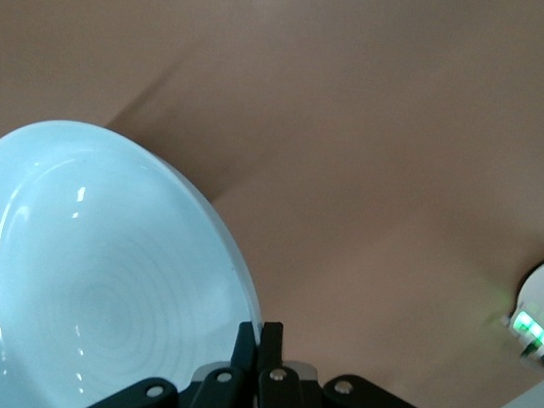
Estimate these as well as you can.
1. is point (223, 140) closer than 110 cm to the camera
(yes/no)
yes
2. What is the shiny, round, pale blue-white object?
A plate or shallow bowl
3. So is the plate at (100, 289) further from the camera than 8 cm, would you say? (yes/no)
yes
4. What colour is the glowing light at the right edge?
The glowing light is green.
5. How far from the camera would you say point (403, 356) is (cm)? A rough figure will do. Reply in plain English.
In camera coordinates, point (403, 356) has a depth of 73 cm.
6. Please compute the straight-line distance between the plate at (100, 289) and point (319, 280). Answer in cm. A rough figure will do. Reply in plain English.
Taking depth into account, the plate at (100, 289) and point (319, 280) are 50 cm apart.
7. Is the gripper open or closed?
Closed, or nearly closed
